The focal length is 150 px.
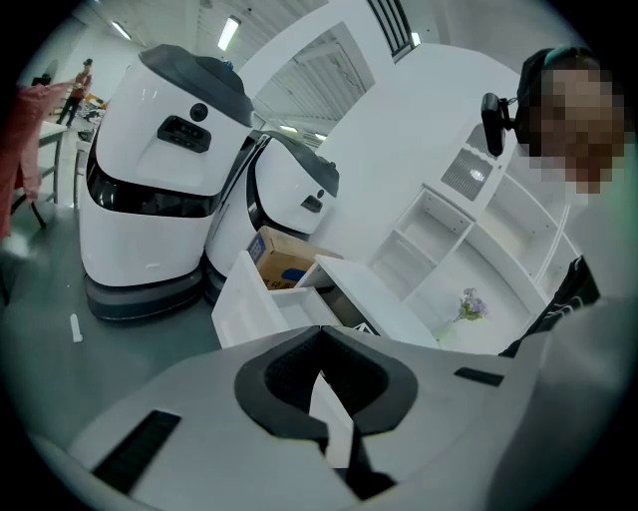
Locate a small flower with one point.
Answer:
(472, 305)

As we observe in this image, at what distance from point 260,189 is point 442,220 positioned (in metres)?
0.983

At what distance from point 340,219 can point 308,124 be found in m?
4.236

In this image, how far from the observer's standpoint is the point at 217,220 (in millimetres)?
774

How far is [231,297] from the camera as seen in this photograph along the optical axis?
0.845 ft

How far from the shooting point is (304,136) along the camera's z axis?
4.091 meters

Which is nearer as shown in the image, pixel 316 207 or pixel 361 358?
pixel 361 358

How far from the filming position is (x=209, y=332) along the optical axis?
65.4 centimetres

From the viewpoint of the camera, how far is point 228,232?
2.371ft

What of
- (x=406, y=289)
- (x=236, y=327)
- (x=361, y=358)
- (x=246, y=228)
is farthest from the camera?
(x=406, y=289)

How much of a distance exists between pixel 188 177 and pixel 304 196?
51.3 cm

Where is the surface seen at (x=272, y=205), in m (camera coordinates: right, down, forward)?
(-0.223, -0.238, 0.686)

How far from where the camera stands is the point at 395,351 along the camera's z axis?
6.7cm

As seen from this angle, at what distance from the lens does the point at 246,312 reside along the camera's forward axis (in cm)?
22.4

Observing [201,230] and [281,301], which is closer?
[281,301]

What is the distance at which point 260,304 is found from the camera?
0.205 meters

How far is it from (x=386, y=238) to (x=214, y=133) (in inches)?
31.61

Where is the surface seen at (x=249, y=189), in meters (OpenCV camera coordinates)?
(-0.345, -0.326, 0.676)
